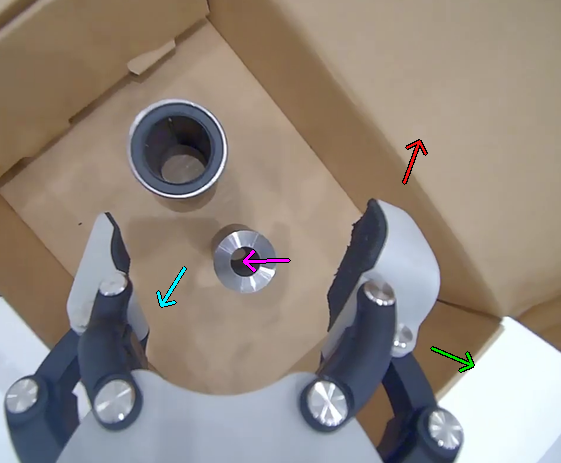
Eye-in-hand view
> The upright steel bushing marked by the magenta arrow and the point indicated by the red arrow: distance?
roughly 11.6 centimeters
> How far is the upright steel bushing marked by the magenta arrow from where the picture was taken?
roughly 17.0 centimeters
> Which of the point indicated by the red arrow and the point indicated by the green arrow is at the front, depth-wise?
the point indicated by the red arrow
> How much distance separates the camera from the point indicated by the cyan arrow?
roughly 20.2 centimeters
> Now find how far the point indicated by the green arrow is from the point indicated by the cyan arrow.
roughly 21.1 centimeters
